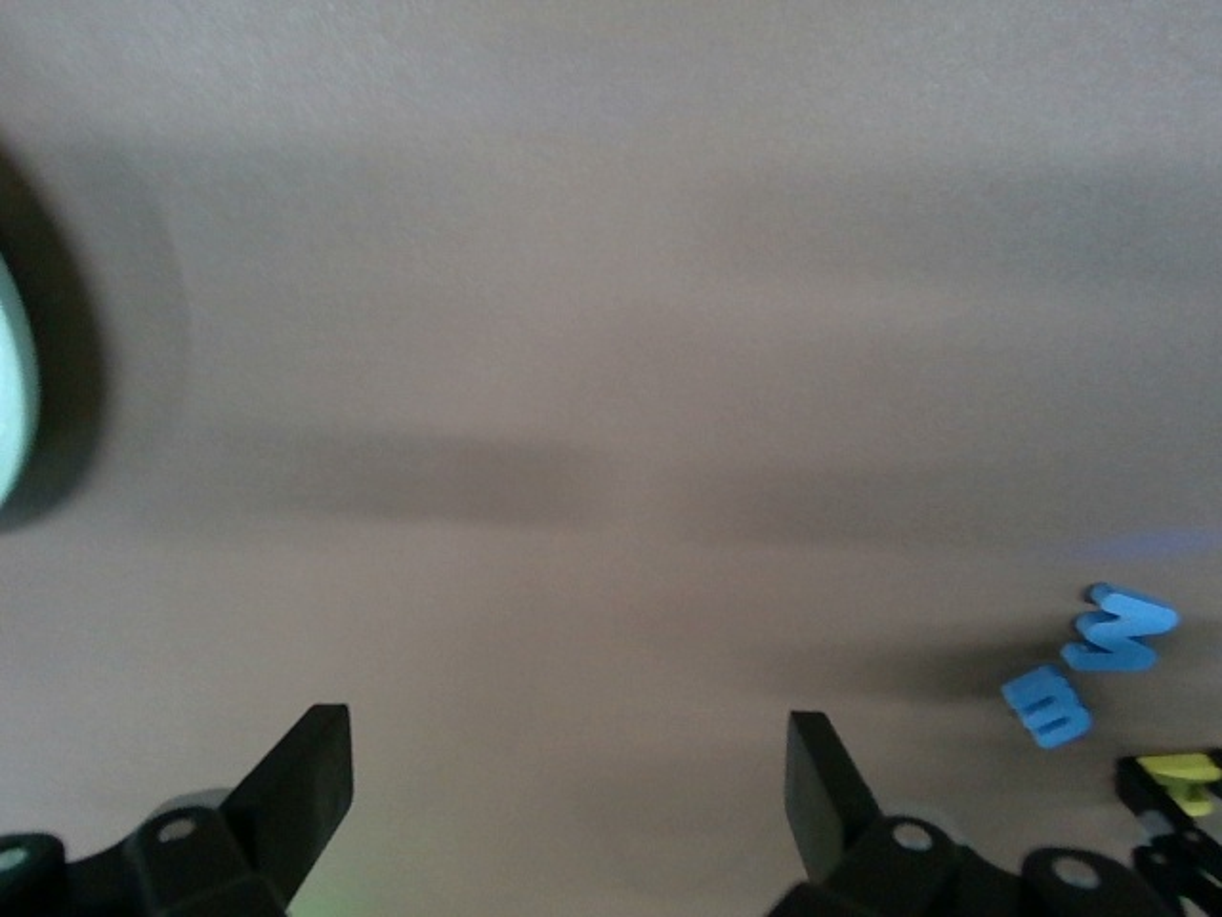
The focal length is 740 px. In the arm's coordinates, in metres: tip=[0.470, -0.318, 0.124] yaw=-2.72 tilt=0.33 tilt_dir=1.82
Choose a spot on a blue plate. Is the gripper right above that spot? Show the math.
Blue plate: pixel (20, 367)
Spot straight below the gripper: (609, 490)
Offset right in the picture ≈ -0.195 m
Offset up in the picture ≈ 0.059 m
Picture right, in the arm's axes = (cos(yaw), sin(yaw)) = (cos(-2.72), sin(-2.72)) = (-0.912, -0.409)
Picture up, in the arm's axes = (-sin(yaw), cos(yaw)) = (0.409, -0.912)
Move = offset right × picture right + offset up × picture up = -0.195 × (-0.912, -0.409) + 0.059 × (0.409, -0.912) = (0.202, 0.026) m
Goal = tip + move = (0.470, -0.318) + (0.202, 0.026) = (0.672, -0.292) m
Distance to move = √(0.202² + 0.026²) = 0.204 m
Lined up (within 0.02 m)? 0.204 ≥ 0.02, so no
